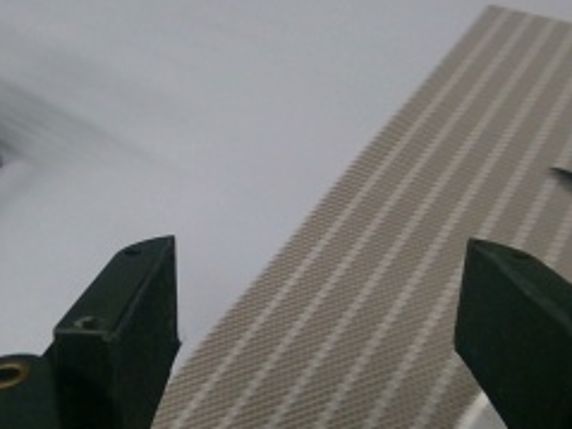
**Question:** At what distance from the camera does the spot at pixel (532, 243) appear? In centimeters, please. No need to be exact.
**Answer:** 20 centimeters

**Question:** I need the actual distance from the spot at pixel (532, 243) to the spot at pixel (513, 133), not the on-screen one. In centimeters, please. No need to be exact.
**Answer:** 6 centimeters

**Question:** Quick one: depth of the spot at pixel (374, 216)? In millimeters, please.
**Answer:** 214 millimeters

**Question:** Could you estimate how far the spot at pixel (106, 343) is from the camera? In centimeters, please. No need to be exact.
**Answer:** 7 centimeters

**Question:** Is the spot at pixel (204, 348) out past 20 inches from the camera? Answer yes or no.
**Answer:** no

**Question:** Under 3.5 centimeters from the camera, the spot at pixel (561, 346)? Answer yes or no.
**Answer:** no

